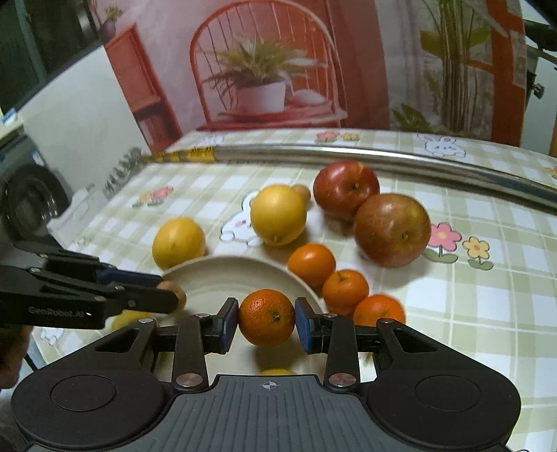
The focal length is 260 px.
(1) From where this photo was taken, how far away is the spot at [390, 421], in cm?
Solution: 4.1 centimeters
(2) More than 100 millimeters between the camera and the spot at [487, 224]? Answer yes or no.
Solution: Yes
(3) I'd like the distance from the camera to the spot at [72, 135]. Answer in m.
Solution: 1.032 meters
